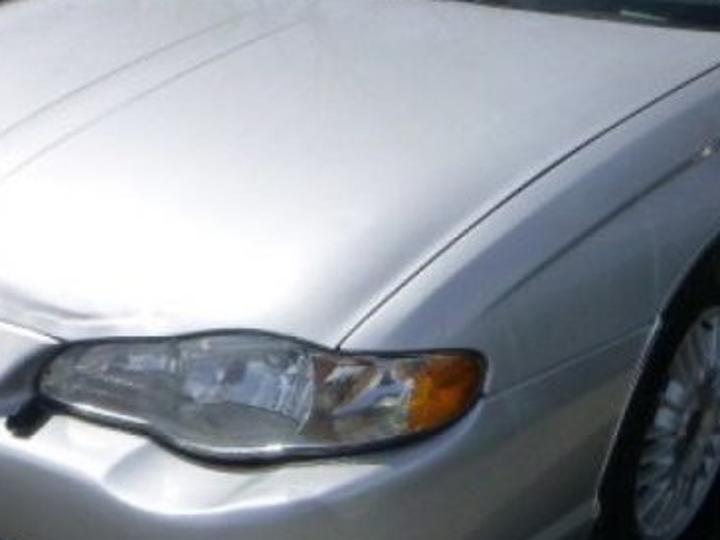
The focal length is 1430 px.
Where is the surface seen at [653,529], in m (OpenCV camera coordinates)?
(0.58, 0.51, 2.81)

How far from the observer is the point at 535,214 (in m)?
2.31

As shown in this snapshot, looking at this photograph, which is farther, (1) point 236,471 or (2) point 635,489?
(2) point 635,489

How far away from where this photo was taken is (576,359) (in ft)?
7.60

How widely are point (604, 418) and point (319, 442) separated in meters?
0.57

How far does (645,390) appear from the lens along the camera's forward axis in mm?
2520

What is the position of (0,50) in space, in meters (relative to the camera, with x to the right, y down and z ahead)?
(-0.78, -0.48, 3.10)

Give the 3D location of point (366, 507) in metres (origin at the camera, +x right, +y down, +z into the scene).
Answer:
(0.01, 0.34, 2.05)

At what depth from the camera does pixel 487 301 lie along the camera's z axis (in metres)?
2.19

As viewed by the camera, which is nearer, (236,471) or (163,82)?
(236,471)

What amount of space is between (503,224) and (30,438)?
804 millimetres

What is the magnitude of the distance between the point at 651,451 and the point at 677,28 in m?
0.93

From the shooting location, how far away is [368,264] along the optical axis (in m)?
2.19

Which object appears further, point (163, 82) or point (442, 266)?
point (163, 82)

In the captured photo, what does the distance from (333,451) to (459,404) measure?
21 cm

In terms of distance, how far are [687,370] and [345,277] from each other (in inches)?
35.4

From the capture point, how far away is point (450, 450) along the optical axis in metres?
2.12

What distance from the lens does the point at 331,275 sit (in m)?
2.17

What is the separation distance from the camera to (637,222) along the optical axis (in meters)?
2.48

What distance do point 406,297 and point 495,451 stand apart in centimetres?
27

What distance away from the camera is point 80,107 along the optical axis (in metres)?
2.72
